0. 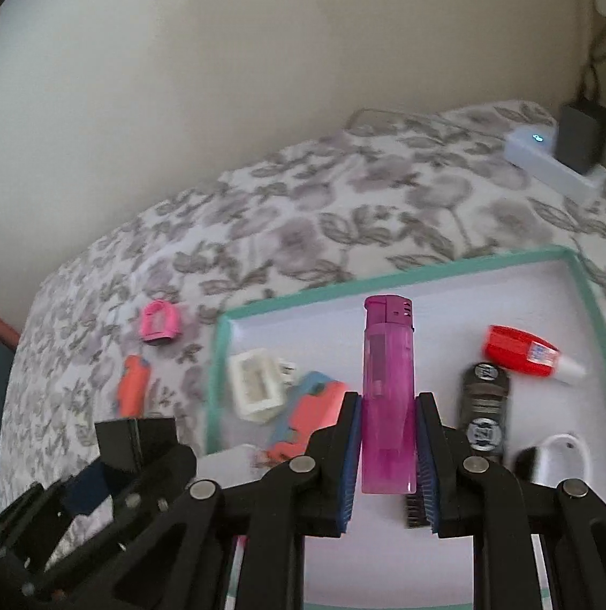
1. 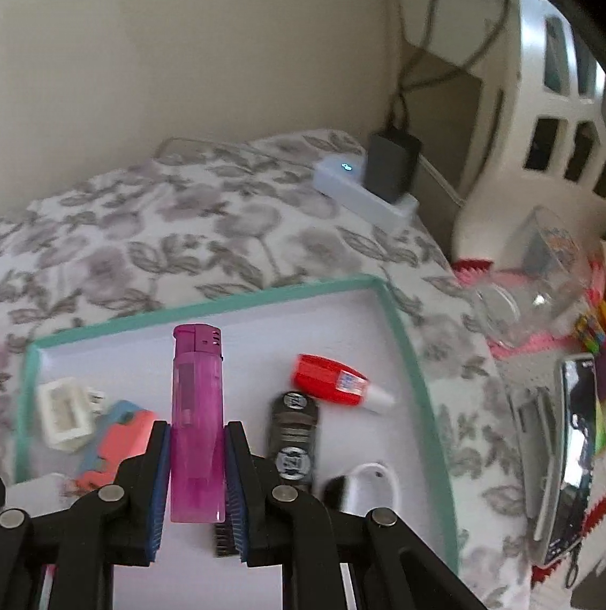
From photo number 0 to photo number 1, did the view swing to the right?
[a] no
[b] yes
b
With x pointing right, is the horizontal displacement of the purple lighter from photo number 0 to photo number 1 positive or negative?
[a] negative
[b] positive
a
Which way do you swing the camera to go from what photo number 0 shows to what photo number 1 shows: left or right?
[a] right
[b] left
a
